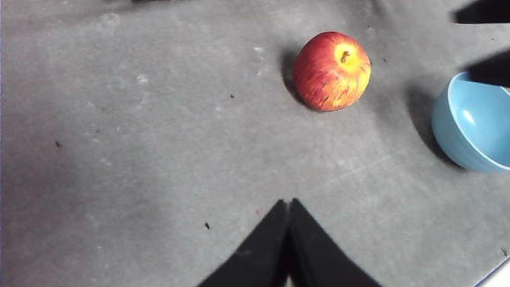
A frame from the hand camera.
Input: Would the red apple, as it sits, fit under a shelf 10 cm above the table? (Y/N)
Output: Y
